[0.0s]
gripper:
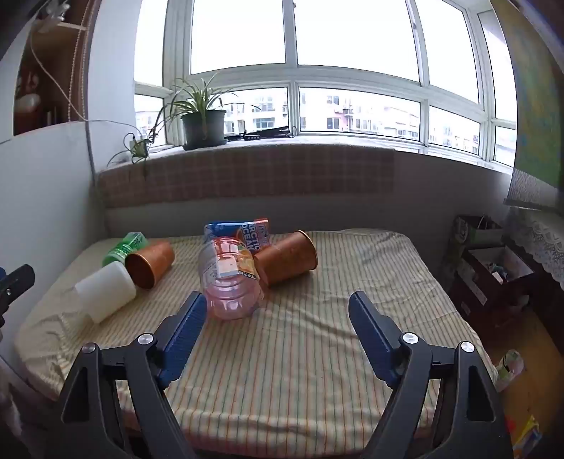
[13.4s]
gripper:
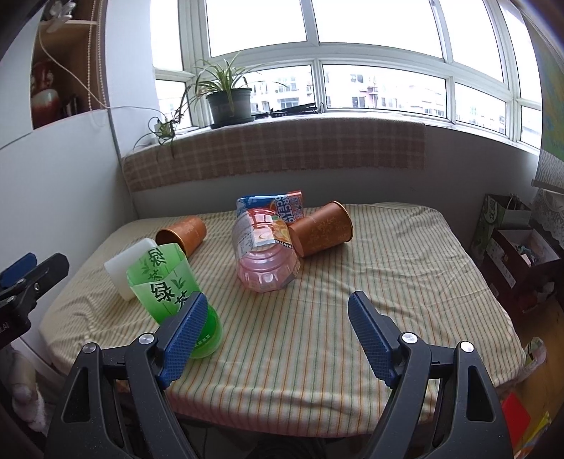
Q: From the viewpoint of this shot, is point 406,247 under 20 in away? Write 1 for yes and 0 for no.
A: 1
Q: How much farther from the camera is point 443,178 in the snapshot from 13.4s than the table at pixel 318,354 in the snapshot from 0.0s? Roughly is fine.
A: 11 in.
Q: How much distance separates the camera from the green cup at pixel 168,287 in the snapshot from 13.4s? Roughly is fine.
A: ~6 in.
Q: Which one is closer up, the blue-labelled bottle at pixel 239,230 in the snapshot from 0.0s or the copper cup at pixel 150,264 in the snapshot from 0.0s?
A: The copper cup.
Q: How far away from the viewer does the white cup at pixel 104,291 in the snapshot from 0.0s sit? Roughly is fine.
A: ~9 in.
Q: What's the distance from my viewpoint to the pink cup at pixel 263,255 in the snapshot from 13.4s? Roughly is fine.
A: ~10 in.
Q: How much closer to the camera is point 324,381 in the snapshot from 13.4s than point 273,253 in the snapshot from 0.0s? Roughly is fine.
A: 6 in.
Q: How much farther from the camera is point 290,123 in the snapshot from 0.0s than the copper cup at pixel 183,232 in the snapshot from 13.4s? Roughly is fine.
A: 33 in.
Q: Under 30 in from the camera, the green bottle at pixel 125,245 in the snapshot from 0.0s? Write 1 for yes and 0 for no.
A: 1
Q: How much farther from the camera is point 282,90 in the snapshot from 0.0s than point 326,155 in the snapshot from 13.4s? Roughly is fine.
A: 23 in.
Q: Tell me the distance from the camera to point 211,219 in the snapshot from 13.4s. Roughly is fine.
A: ~19 in.
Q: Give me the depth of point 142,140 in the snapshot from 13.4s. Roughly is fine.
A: ~26 in.
